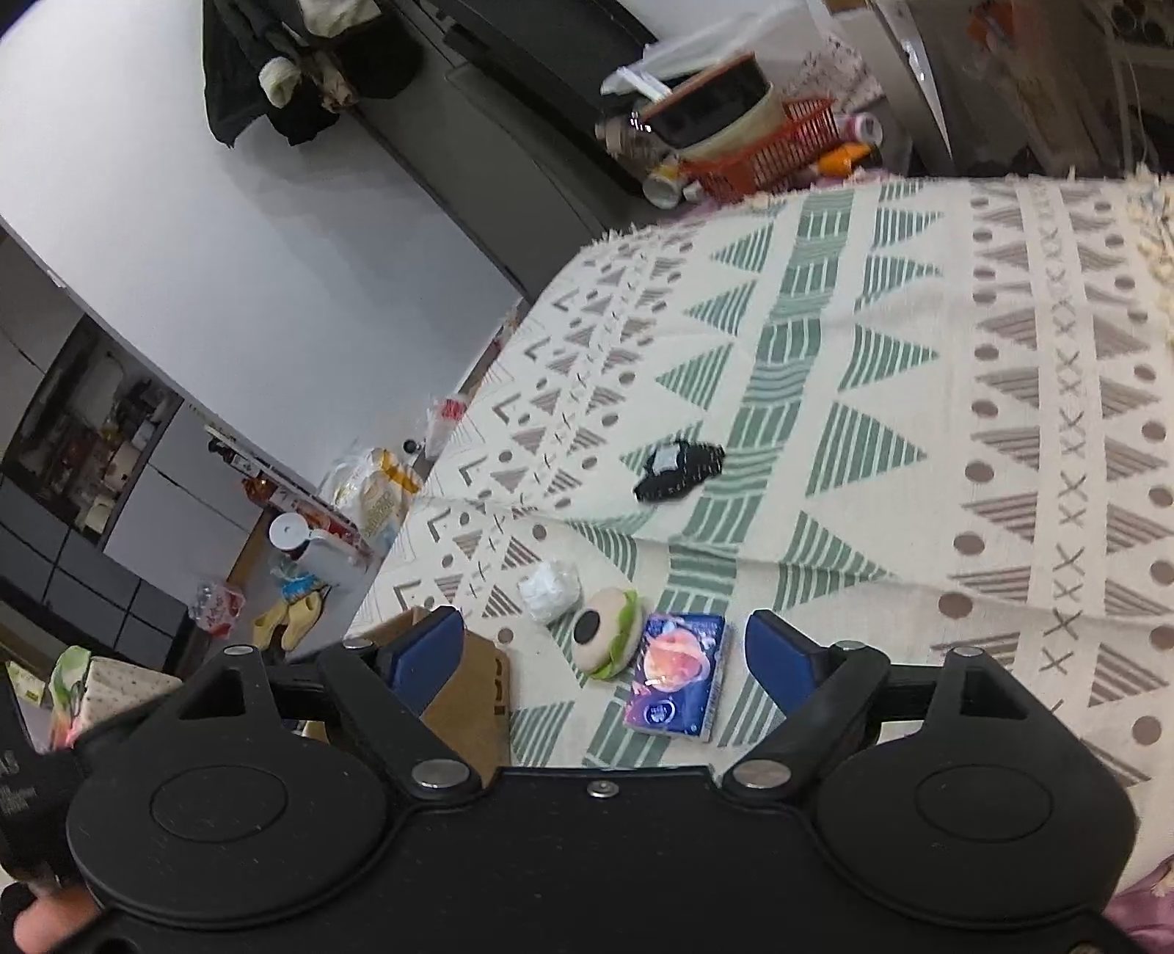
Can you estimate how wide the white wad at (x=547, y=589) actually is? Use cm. My estimate is 4.6 centimeters.
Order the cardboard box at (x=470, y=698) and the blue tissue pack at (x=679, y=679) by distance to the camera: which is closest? Pretty sure it's the blue tissue pack.
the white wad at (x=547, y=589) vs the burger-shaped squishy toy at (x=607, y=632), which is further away The white wad, it's more distant.
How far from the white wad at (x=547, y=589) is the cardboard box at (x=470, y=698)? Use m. ~0.098 meters
